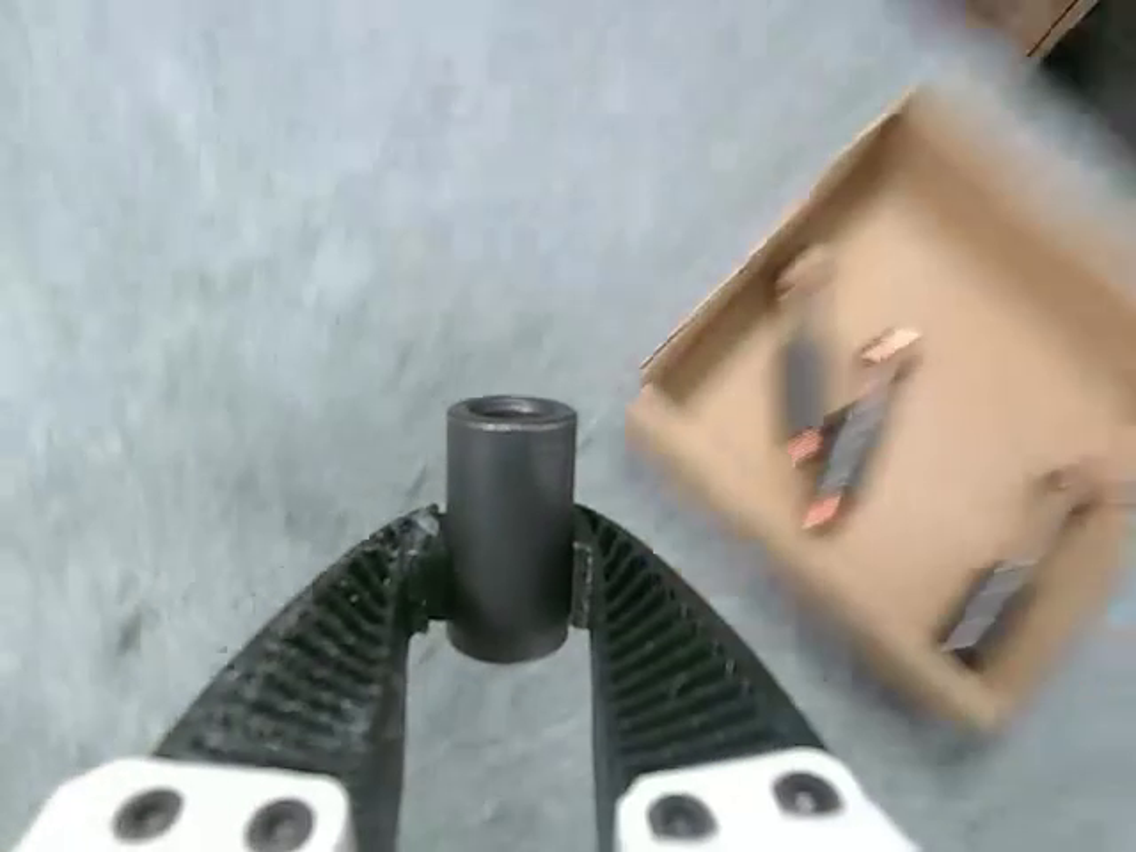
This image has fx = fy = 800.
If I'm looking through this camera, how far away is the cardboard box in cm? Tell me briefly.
Roughly 29.2 cm.
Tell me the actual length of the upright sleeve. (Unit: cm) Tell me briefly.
Looks like 4.2 cm.
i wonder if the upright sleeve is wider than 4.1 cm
no
